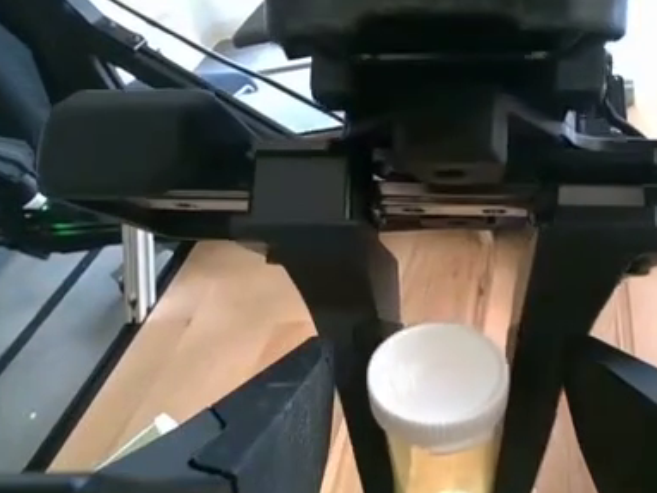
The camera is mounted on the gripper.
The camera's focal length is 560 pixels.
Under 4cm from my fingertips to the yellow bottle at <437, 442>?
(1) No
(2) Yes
(2)
